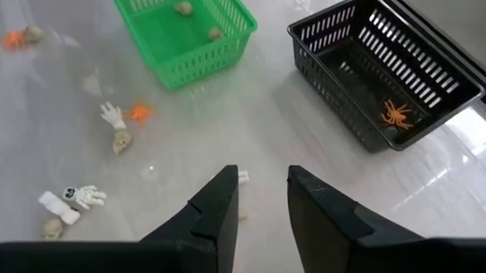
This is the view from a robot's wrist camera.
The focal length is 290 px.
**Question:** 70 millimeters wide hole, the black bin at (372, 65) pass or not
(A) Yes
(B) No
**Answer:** B

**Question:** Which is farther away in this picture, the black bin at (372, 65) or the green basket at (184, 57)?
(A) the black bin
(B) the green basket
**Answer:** A

